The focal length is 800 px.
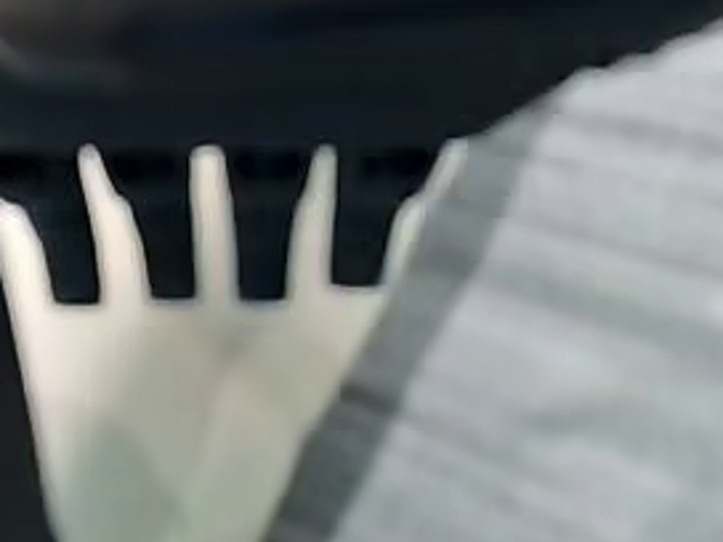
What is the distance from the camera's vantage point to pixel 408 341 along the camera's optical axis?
0.741 meters

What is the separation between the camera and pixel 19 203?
94 mm

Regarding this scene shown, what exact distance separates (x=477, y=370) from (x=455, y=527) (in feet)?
0.444

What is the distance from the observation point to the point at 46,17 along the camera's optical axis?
0.060m

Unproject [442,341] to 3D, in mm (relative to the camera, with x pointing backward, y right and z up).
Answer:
(-734, 70, -64)

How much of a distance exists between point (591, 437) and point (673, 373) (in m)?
0.082

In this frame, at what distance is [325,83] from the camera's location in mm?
72

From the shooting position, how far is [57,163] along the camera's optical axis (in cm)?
9.0

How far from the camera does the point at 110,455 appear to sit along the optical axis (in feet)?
1.183

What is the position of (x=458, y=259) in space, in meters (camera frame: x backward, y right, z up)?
(-0.760, 0.087, 0.010)

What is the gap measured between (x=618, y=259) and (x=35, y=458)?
68.7cm

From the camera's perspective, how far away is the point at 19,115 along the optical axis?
2.81 inches

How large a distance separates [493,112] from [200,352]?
0.347 meters

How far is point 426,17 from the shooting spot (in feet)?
0.212

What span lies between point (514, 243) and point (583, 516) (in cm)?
24.5

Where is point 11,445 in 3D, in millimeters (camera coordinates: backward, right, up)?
(-86, -40, -20)

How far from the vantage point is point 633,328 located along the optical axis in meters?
0.700

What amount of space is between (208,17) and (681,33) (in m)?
0.040
